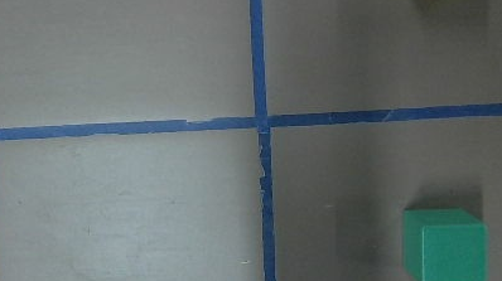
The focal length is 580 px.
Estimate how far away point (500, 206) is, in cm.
48.5
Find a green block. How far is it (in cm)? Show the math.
Position in the image: (443, 240)
Endpoints: (404, 248), (486, 248)
Size in the image = 486 - 404 = 82 px
True size: about 6.1 cm
Distance = focal length * true size / size in the image = 580 * 6.1 / 82 = 43.1 cm
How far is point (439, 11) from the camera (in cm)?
47.1
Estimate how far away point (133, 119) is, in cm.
48.5
